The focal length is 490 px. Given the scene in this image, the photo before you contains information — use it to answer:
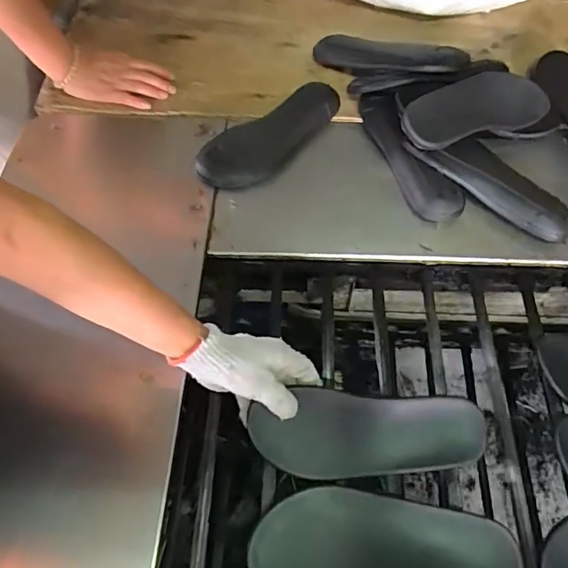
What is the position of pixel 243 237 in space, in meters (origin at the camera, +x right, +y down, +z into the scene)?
(-0.052, -0.060, 0.634)

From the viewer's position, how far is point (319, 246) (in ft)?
2.016

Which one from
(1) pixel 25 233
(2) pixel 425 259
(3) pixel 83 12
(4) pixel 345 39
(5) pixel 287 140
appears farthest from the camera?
(3) pixel 83 12

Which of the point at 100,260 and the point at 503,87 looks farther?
the point at 503,87

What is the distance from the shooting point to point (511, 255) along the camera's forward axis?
2.010 feet

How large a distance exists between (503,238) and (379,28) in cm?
50.6

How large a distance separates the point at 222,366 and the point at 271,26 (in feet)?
2.181

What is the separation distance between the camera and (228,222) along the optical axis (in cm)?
64.7

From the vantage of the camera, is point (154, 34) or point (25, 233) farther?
point (154, 34)

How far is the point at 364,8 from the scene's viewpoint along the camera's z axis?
860 mm

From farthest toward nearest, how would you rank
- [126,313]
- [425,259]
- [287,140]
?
[287,140] > [425,259] > [126,313]

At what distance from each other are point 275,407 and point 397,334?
0.418 meters

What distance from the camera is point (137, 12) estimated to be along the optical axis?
2.880ft

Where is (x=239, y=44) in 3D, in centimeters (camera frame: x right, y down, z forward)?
(-7.8, -41.9, 83.6)

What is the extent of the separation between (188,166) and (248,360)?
39.2 centimetres

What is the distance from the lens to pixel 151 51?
0.817m

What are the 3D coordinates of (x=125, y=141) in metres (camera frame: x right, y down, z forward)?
(-0.249, -0.225, 0.769)

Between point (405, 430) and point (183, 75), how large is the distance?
0.629 meters

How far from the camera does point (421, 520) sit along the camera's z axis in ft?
1.553

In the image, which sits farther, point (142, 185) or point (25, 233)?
point (142, 185)

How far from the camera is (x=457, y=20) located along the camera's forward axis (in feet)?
2.805

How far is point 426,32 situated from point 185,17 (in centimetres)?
44.1

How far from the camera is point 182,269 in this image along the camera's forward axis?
0.856 m
